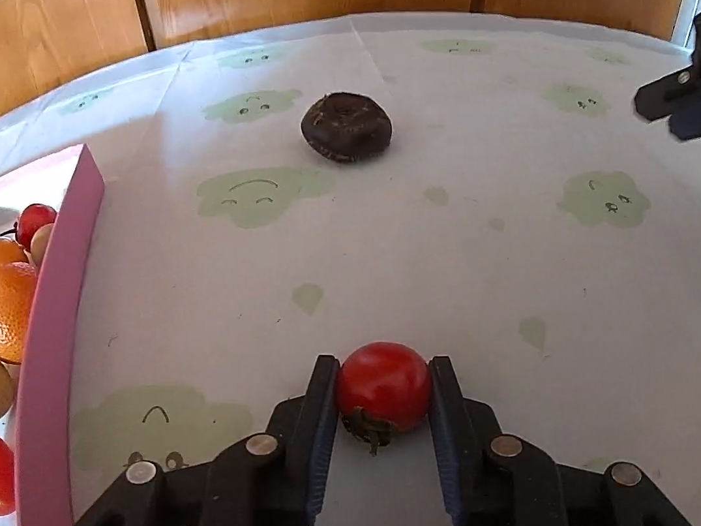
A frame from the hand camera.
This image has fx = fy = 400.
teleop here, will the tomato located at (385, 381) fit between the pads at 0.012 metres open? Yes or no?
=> No.
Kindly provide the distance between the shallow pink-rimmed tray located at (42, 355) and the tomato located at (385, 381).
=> 0.116 metres.
